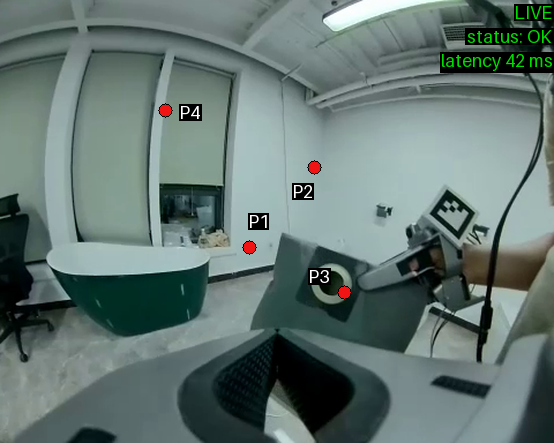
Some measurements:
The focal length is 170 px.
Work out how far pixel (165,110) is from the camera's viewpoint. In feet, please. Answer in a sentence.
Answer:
It's roughly 4.9 ft from the lens.
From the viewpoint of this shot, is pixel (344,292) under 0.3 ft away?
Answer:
no
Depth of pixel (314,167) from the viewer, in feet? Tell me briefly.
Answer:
Roughly 8.6 ft.
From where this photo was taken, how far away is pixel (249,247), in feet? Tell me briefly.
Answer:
Maybe 7.2 ft.
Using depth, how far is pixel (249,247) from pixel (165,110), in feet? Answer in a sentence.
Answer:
I'd say 6.0 ft.
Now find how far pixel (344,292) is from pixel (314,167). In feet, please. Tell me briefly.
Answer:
Approximately 8.6 ft.
